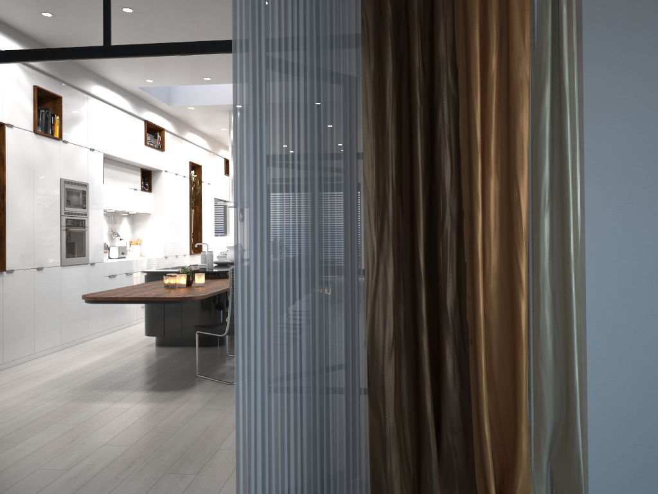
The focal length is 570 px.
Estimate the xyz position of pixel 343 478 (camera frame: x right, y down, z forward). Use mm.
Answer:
(57, 976, 2254)

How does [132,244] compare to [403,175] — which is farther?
[132,244]

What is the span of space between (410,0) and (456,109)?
1.43 ft

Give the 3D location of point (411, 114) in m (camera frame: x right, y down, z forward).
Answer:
(0.31, -0.44, 2.12)

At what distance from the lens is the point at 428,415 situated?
2.07 metres

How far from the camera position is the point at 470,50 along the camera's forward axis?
84.0 inches

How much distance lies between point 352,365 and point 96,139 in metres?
6.17

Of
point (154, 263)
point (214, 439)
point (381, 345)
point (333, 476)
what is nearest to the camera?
point (381, 345)

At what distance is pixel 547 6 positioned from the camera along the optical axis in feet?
7.04

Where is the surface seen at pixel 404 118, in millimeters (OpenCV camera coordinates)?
(287, -434, 2168)

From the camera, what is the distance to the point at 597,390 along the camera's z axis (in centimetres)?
219

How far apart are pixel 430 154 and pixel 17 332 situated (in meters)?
5.16

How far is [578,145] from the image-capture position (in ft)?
7.03

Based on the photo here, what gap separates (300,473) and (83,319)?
5.53 m

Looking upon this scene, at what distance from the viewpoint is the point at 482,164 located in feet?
7.07

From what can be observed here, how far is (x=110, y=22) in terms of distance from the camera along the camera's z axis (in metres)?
2.65

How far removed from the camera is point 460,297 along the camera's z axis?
2153 mm

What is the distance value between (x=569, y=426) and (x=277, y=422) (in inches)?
43.2

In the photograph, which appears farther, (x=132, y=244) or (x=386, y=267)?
(x=132, y=244)

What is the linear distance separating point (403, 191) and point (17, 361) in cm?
514

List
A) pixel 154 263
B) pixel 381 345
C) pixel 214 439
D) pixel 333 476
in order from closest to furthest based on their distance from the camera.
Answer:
pixel 381 345 < pixel 333 476 < pixel 214 439 < pixel 154 263

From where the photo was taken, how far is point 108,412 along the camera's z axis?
413cm

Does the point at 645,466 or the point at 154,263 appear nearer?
the point at 645,466
